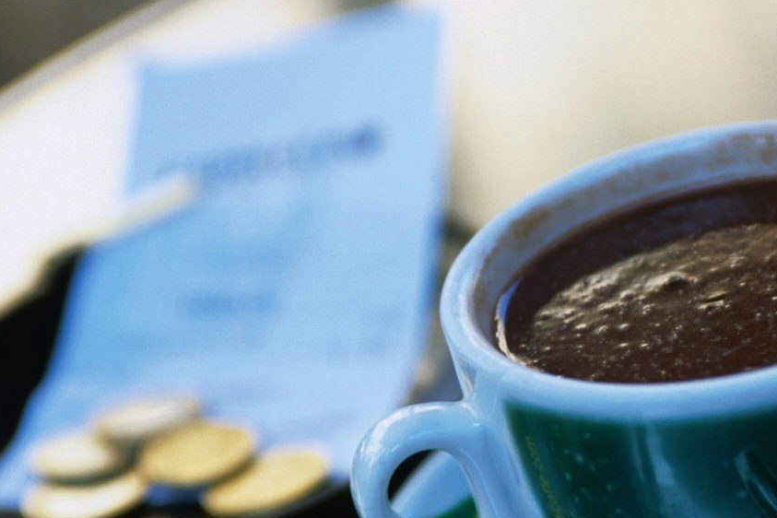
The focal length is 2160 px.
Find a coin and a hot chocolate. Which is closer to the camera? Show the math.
Coin: pixel (269, 482), depth: about 43.3 cm
Hot chocolate: pixel (721, 278), depth: about 34.5 cm
Depths: 34.5 < 43.3
Closer: hot chocolate
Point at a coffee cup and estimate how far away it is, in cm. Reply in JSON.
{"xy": [728, 449], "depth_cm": 30.5}
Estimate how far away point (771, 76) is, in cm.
54.0
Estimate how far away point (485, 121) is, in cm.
57.0
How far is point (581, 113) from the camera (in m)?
0.56
